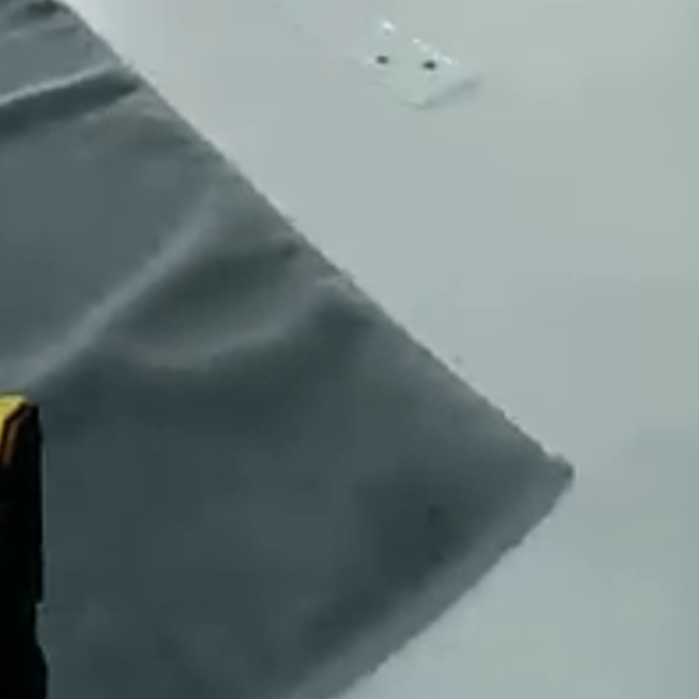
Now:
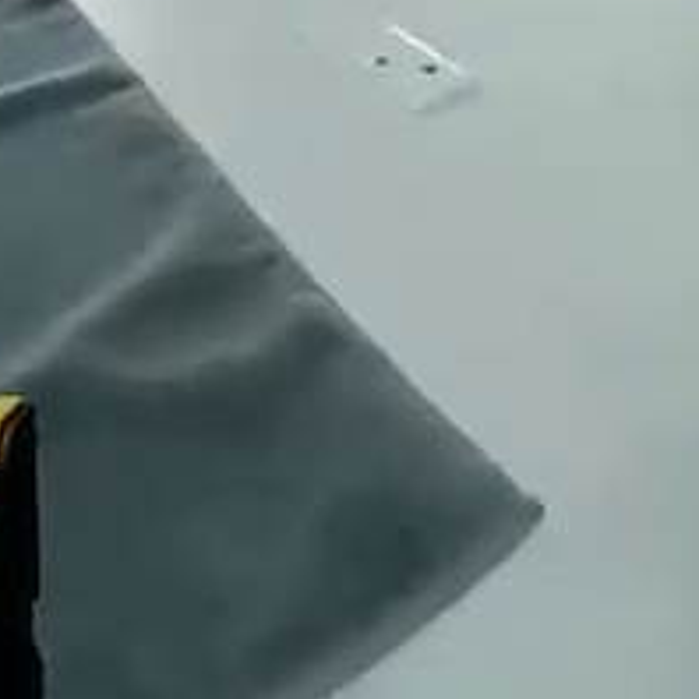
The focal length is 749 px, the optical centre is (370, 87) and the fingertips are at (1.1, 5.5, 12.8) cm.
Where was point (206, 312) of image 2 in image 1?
[229, 302]
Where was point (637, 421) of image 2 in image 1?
[651, 393]
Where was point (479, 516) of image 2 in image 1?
[508, 486]
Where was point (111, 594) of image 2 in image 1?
[144, 583]
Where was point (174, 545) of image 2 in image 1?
[208, 530]
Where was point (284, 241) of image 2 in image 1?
[302, 232]
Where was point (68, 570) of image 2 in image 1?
[80, 567]
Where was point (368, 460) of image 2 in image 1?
[396, 439]
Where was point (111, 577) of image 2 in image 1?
[144, 565]
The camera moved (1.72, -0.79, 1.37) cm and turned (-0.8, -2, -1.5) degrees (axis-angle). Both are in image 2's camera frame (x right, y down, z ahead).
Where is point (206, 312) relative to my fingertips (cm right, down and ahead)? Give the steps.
In image 1: (229, 302)
Lens distortion: small
With the camera's turn undone = (229, 302) rotated by (0.8, 2, 1.5) degrees = (251, 286)
Shift in x = 251 - 206 = 45 px
Pixels from centre = 251 - 370 = -119 px
Depth = (focal length * move right - pixels from centre * move ahead) / shift = (749 * 1.72 - (-119) * 1.37) / 45 = (1288.28 - (-163.03)) / 45 = 1451.31 / 45 = 32.3 cm
Right of the camera ≈ -7.4 cm
Down from the camera ≈ 10.2 cm
Offset = (right, down, depth) - fingertips = (-7.4, 10.2, 32.3) - (1.1, 5.5, 12.8) = (-8.5, 4.7, 19.5) cm
Is that point where the fingertips would close? no
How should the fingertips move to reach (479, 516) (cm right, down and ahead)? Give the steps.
In image 1: (508, 486)
Lens distortion: large, but it mostly cancels out here
With the camera's turn undone = (508, 486) rotated by (0.8, 2, 1.5) degrees = (524, 479)
Shift in x = 524 - 479 = 45 px
Pixels from centre = 524 - 370 = 154 px
Depth = (focal length * move right - pixels from centre * move ahead) / shift = (749 * 1.72 - 154 * 1.37) / 45 = (1288.28 - 210.98) / 45 = 1077.3 / 45 = 23.9 cm
Right of the camera ≈ 4.0 cm
Down from the camera ≈ 15.7 cm
Offset = (right, down, depth) - fingertips = (4.0, 15.7, 23.9) - (1.1, 5.5, 12.8) = (2.9, 10.2, 11.1) cm
Is that point where the fingertips would close? no
